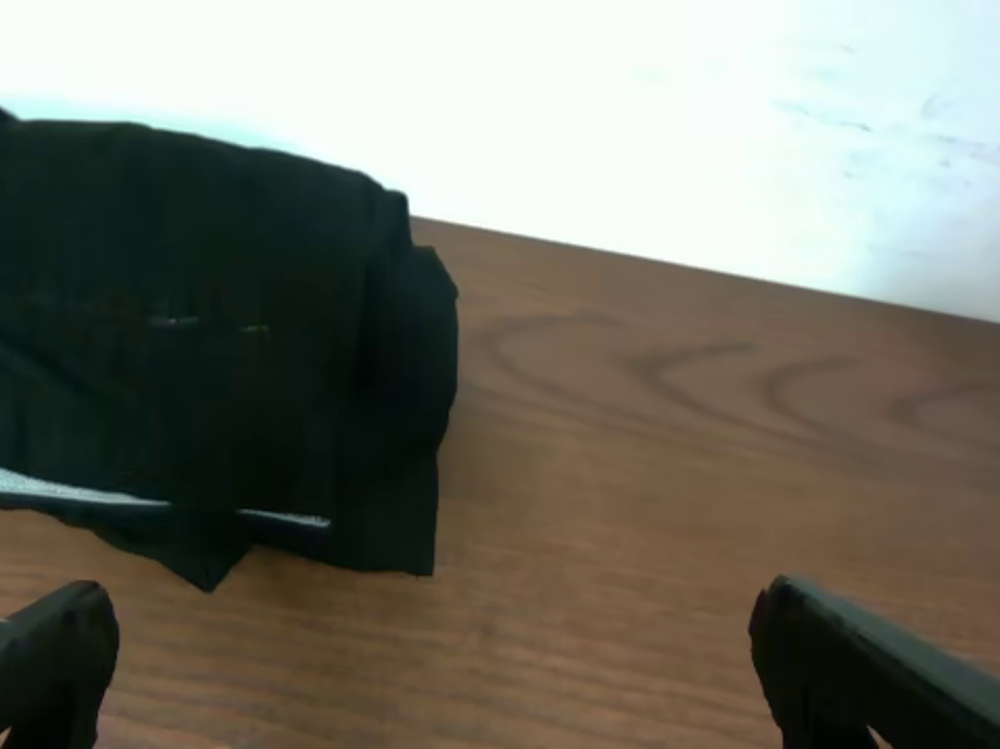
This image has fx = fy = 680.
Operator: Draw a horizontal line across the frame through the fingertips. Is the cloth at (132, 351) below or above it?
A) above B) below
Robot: A
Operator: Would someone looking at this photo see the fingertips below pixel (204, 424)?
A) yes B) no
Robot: A
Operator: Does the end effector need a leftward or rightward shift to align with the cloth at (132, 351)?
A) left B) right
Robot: A
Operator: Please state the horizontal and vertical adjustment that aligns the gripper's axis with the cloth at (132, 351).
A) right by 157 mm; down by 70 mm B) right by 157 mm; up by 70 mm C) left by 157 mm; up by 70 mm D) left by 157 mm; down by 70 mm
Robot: D
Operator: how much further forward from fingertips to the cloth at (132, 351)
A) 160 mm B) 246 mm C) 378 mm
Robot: B
